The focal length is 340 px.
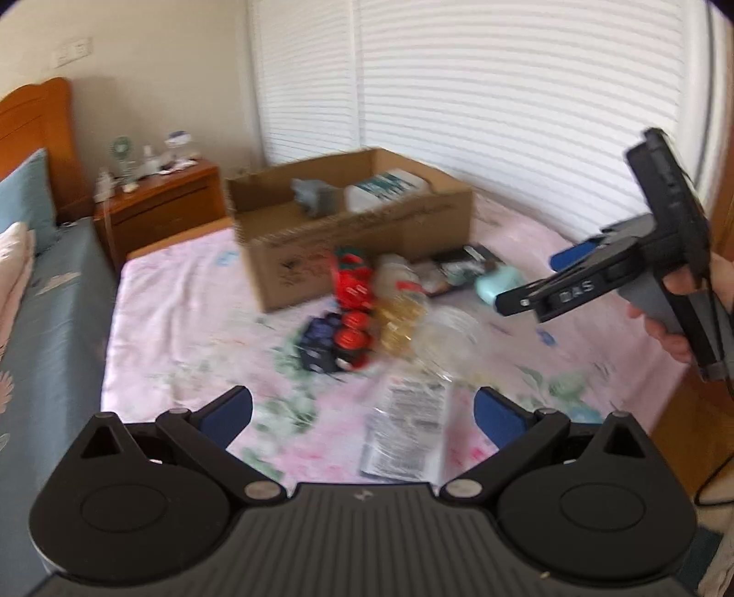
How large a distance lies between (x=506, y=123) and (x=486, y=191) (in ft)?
0.505

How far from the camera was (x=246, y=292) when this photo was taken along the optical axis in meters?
0.347

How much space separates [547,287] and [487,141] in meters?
0.519

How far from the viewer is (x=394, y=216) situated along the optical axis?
31.6 cm

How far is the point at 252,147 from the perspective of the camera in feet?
4.777

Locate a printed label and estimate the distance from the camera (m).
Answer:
[406, 422], 0.211 m

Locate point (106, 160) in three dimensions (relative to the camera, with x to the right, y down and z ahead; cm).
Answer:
(-105.7, -60.9, 101.2)

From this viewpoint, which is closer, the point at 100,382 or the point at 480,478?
the point at 480,478

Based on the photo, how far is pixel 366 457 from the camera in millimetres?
193

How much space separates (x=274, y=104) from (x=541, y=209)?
1.181m

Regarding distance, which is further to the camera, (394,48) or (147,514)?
(394,48)

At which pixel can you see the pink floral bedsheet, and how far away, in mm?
(183, 294), 351 mm

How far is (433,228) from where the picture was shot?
1.134 feet

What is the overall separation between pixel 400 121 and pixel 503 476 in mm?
826

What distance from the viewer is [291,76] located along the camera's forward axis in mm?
1041

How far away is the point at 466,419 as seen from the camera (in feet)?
0.717

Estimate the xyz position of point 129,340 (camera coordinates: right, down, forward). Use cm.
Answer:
(-24.4, 3.4, 29.6)

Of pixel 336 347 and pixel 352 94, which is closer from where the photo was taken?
pixel 336 347

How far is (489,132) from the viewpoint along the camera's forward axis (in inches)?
22.26
